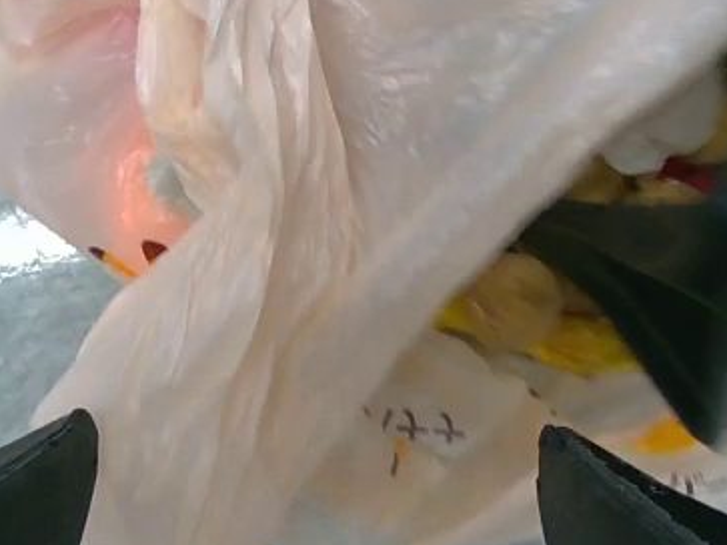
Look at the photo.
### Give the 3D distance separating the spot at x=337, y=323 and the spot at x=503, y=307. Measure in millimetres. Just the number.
73

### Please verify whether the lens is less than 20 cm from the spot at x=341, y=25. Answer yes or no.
yes

